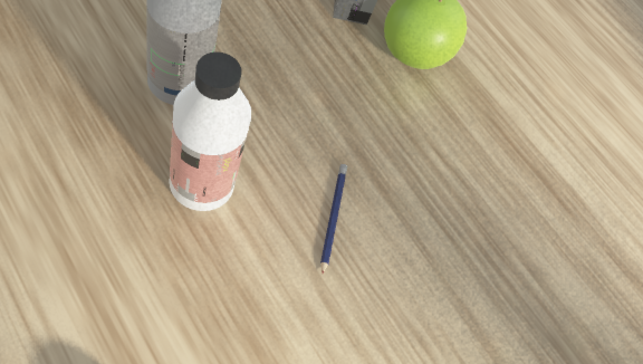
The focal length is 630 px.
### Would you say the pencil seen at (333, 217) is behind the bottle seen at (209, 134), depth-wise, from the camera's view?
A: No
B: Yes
B

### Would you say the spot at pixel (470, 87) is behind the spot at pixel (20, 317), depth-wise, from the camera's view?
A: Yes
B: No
A

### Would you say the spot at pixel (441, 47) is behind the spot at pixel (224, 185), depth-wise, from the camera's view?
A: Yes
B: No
A

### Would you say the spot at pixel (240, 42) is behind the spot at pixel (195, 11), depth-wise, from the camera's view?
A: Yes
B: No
A

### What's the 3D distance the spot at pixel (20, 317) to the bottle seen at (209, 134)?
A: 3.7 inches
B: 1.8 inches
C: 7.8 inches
C

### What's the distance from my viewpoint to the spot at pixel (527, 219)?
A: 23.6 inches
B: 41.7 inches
A

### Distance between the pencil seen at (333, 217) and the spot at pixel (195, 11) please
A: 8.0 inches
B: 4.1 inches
A

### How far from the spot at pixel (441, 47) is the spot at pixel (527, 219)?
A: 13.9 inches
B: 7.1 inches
B

